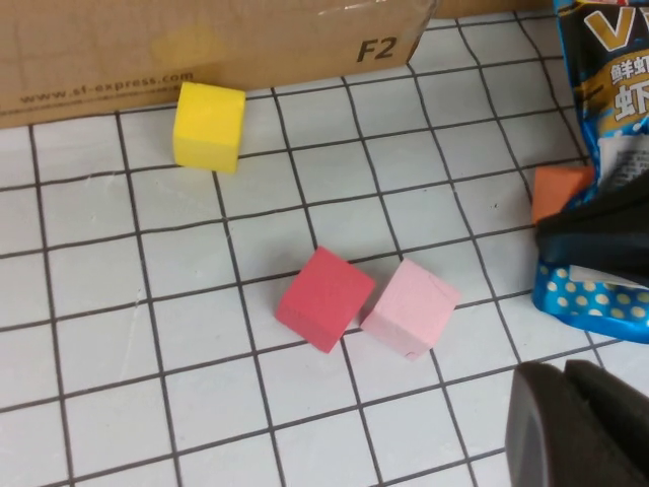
Would the packet at 602,296 have to move leftward in the image to sit directly above or below the red cube at 330,291? Answer: Yes.
If the red cube at 330,291 and the yellow cube at 208,126 exchange spots in this image, where does the red cube at 330,291 sit relative to the yellow cube at 208,126, left or right? Answer: Left.
Measuring how far the yellow cube at 208,126 is from the orange cube at 558,185, with the tape's end hooked on the orange cube at 558,185, which way does the tape run across the photo: left or right? Answer: Left.
